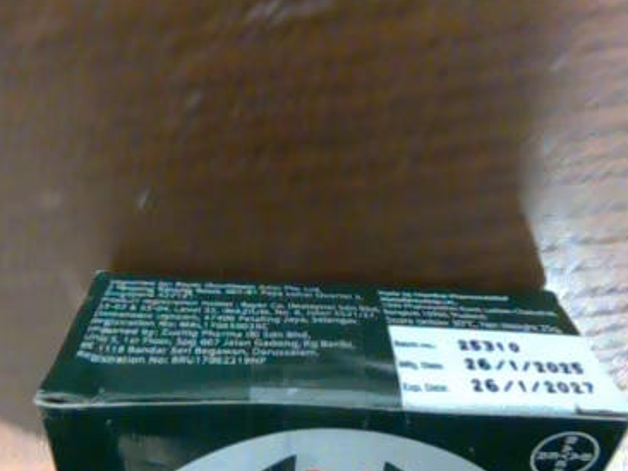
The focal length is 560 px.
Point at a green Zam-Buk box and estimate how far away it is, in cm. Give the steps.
Position in the image: (318, 435)
Edge pixels: (47, 428), (625, 428)
Size in the image = 625 − 47 = 578 px
Real size ≈ 6.0 cm
Depth = focal length × real size ÷ size in the image = 560 × 6.0 ÷ 578 = 5.8 cm
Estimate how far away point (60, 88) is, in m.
0.064
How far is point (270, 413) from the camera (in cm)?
5.6
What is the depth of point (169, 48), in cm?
6.2
